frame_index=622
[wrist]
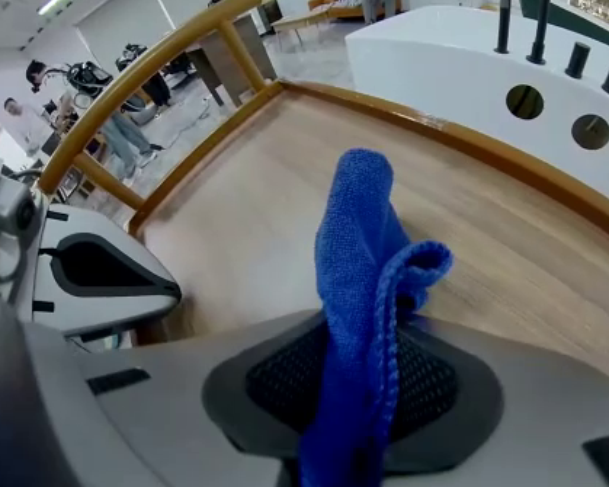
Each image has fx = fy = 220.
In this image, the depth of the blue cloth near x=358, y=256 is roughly 9.6 centimetres.
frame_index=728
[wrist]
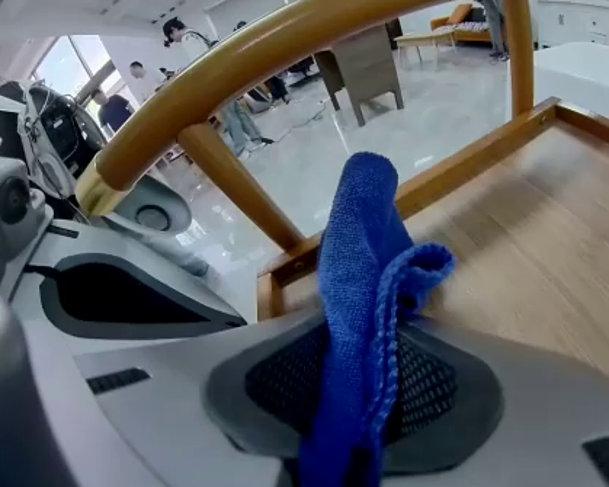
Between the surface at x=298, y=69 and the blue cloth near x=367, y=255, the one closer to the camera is the blue cloth near x=367, y=255.
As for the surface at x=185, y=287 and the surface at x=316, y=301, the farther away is the surface at x=316, y=301.
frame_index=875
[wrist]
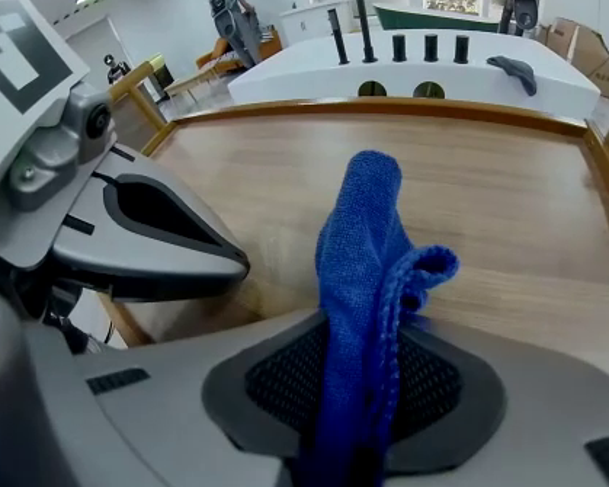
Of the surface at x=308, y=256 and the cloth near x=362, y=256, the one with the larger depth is the surface at x=308, y=256.
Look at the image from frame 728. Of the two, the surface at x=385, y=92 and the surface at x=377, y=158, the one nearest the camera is the surface at x=377, y=158.
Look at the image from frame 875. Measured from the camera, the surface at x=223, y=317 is 15.5 centimetres away.
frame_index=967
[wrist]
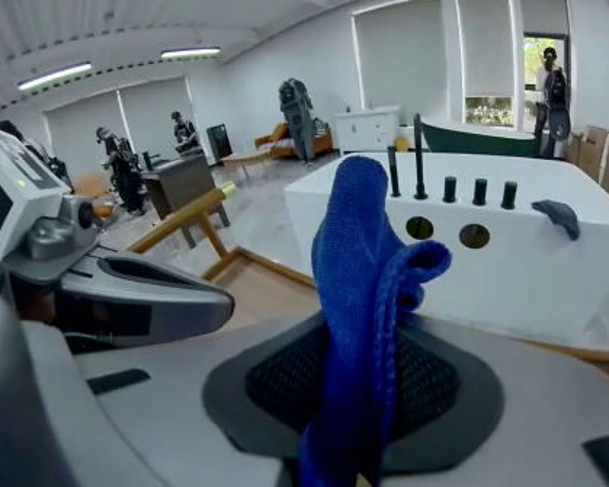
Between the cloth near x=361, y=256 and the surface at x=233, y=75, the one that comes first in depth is the cloth near x=361, y=256.
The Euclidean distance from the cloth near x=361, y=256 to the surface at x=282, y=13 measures 492.2 centimetres.
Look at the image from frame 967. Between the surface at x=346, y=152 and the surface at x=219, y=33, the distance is 339.0 centimetres.
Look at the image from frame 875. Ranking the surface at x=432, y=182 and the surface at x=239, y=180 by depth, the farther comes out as the surface at x=239, y=180.
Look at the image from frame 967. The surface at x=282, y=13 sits 279.3 centimetres from the camera.
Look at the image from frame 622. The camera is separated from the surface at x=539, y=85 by 25.6 centimetres.
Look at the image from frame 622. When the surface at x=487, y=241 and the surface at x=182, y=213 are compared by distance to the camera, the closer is the surface at x=487, y=241.
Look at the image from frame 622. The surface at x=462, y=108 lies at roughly 49.5 centimetres from the camera.
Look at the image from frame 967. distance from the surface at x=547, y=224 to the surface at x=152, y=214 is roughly 423.8 centimetres
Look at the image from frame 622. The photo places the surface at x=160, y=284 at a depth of 15.7 centimetres.
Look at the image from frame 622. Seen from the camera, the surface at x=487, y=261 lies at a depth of 9.2 centimetres.
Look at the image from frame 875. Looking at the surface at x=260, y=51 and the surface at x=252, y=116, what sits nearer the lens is the surface at x=252, y=116.
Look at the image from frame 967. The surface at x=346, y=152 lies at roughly 354.8 centimetres from the camera.
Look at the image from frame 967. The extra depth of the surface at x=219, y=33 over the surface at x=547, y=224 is 263.3 centimetres.
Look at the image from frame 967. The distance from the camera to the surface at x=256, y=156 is 318.8 centimetres.
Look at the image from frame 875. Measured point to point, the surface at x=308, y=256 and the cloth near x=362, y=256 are 6.0 centimetres apart.
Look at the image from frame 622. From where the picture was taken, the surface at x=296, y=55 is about 235.6 centimetres away.
